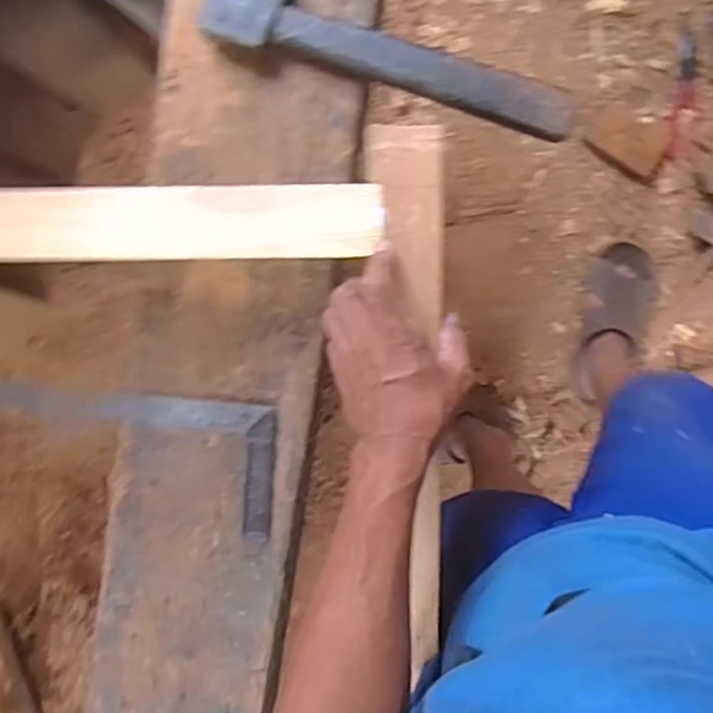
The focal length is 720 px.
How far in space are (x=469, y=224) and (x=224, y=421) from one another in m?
0.661

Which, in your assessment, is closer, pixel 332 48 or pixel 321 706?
pixel 321 706

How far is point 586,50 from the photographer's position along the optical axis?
1105mm

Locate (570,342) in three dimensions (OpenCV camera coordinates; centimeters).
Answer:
(37.0, -2.7, 122.3)

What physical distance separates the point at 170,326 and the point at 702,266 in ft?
2.927

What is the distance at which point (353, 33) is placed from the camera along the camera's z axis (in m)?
0.602

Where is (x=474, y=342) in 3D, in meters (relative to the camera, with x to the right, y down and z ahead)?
(0.206, -0.027, 1.237)

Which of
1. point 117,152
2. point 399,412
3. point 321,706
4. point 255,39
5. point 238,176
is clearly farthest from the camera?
point 117,152

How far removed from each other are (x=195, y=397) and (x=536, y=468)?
75.3cm

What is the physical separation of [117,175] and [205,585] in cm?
67.5

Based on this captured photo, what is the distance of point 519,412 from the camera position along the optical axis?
124.5 centimetres

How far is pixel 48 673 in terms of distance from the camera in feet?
3.418

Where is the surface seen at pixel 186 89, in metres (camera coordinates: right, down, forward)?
(-0.153, -0.241, 0.639)

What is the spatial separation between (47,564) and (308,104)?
31.50 inches

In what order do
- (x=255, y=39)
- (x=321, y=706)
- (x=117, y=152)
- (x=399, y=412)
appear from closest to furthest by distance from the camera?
(x=321, y=706) → (x=399, y=412) → (x=255, y=39) → (x=117, y=152)

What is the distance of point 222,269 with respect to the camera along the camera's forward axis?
660 millimetres

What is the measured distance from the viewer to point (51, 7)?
918mm

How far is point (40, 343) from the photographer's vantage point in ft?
3.618

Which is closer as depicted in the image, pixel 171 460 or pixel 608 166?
pixel 171 460

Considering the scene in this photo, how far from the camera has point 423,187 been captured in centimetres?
52.5

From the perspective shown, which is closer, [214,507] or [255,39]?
[255,39]

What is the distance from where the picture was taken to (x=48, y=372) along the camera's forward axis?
1117 mm

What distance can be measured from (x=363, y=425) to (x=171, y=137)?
0.329 meters
